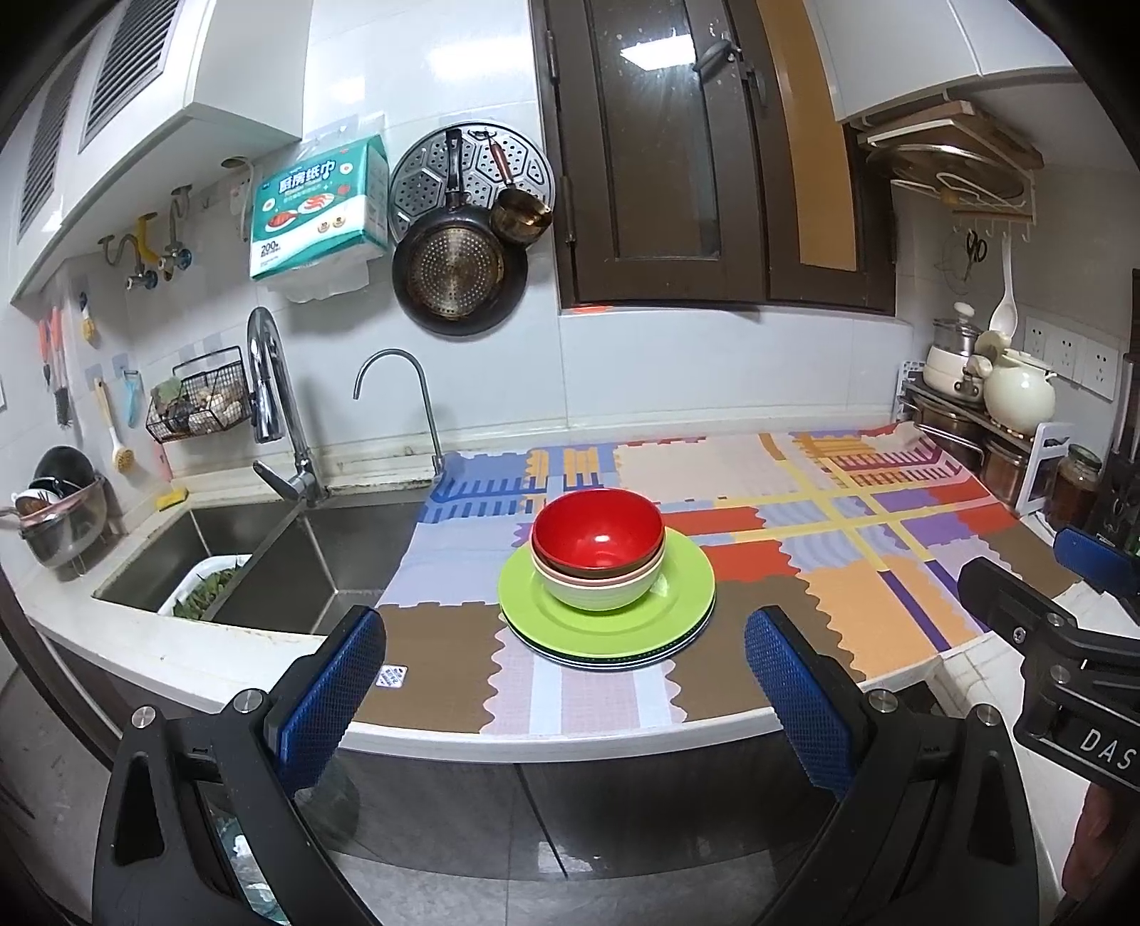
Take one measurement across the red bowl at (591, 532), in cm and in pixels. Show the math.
Physical span ≈ 12.2 cm
Edge pixels: (531, 533), (664, 533)
Span in pixels = 664 - 531 = 133 px
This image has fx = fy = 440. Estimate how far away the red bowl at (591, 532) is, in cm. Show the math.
Distance from the camera = focal length · physical span / span in pixels = 440 · 12.2 / 133 = 40.4 cm
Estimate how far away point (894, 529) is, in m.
0.478
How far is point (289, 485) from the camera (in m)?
0.648
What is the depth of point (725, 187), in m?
0.572
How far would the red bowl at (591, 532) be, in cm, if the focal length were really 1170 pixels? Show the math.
Distance from the camera = focal length · physical span / span in pixels = 1170 · 12.2 / 133 = 107.3 cm
